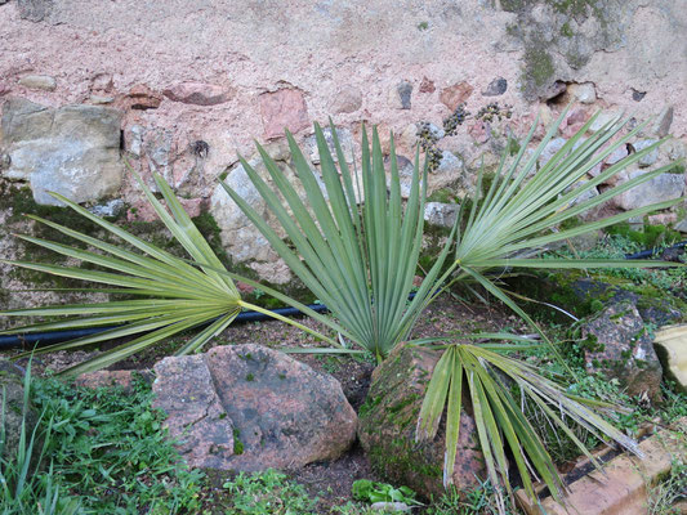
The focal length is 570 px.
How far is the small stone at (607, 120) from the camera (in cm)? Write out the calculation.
Endpoints: (590, 125), (622, 116)
Actual size ≈ 20.4 cm
Size in the image = sqrt((622 - 590)^2 + (125 - 116)^2) = 33 px
Distance = focal length * actual size / size in the image = 570 * 20.4 / 33 = 352.4 cm
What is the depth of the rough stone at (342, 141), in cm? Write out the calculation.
Endpoints: (303, 146), (354, 146)
Actual size ≈ 25.9 cm
Size in the image = 354 - 303 = 51 px
Distance = focal length * actual size / size in the image = 570 * 25.9 / 51 = 289.5 cm
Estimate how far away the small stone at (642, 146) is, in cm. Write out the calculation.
Endpoints: (645, 139), (645, 166)
Actual size ≈ 17.5 cm
Size in the image = 166 - 139 = 27 px
Distance = focal length * actual size / size in the image = 570 * 17.5 / 27 = 369.4 cm
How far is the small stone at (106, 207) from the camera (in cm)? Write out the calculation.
Endpoints: (90, 211), (125, 202)
Actual size ≈ 15.8 cm
Size in the image = sqrt((125 - 90)^2 + (211 - 202)^2) = 36 px
Distance = focal length * actual size / size in the image = 570 * 15.8 / 36 = 250.2 cm
